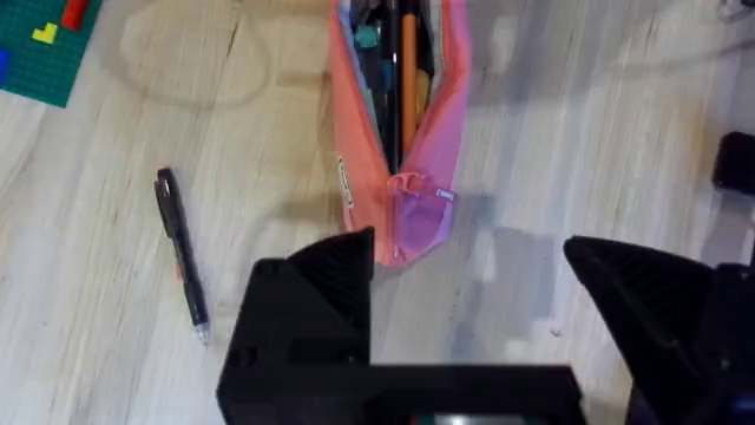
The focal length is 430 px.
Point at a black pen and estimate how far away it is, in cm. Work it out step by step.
Position in the image: (166, 188)
Edge pixels: (161, 169), (204, 343)
Span in the image = sqrt((204 - 161)^2 + (343 - 169)^2) = 179 px
Actual span: about 14.3 cm
Distance = focal length * actual span / span in the image = 430 * 14.3 / 179 = 34.4 cm
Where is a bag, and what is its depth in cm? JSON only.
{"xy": [399, 202], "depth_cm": 25.7}
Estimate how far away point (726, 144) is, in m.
0.343
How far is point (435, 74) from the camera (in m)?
0.316
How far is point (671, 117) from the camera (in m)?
0.350
